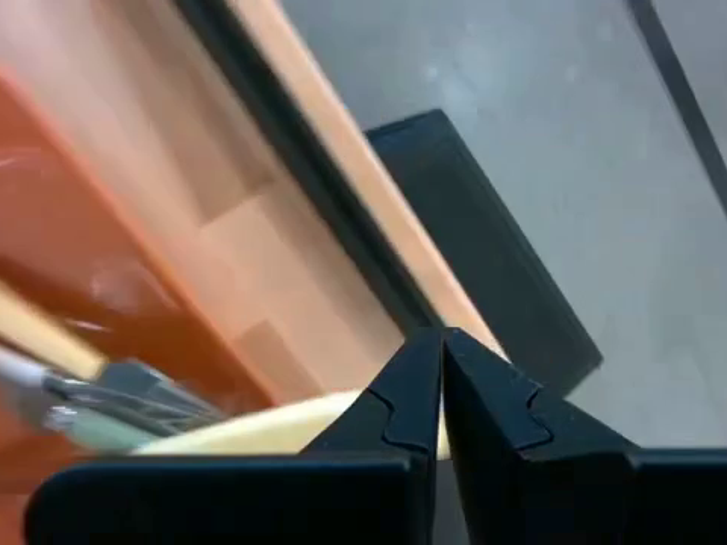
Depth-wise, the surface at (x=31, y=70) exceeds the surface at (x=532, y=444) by 16.8 cm.
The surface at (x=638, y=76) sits 129.8 cm from the camera.
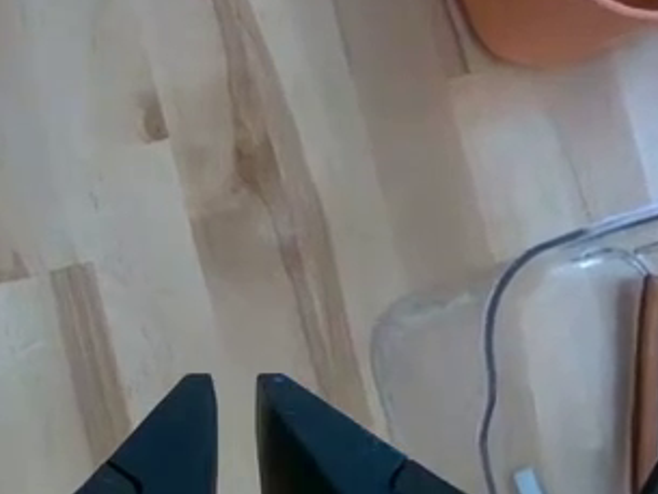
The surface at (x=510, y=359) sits 33.4 cm from the camera.
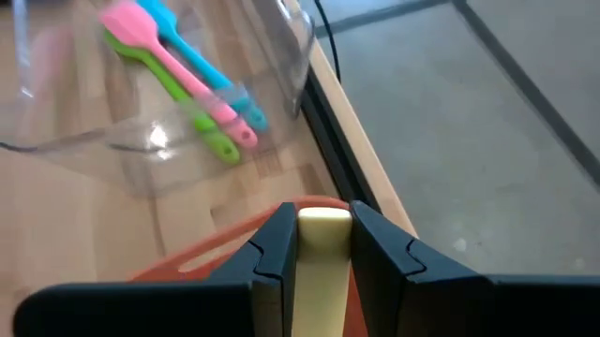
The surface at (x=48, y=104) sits 28.0 cm from the camera.
